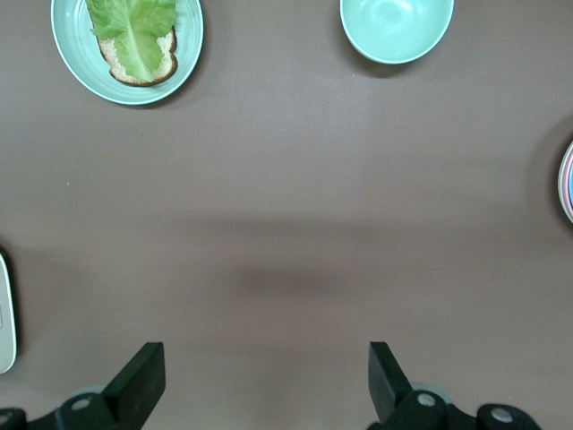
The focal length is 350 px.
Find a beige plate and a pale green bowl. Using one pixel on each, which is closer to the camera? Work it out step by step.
Beige plate: at (4, 313), depth ≈ 53.9 cm
Pale green bowl: at (397, 27), depth ≈ 45.3 cm
Comparison: 45.3 < 53.9
Closer to the camera: pale green bowl
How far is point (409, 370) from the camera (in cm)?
55.8
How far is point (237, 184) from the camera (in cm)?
51.0
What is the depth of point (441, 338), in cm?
54.7
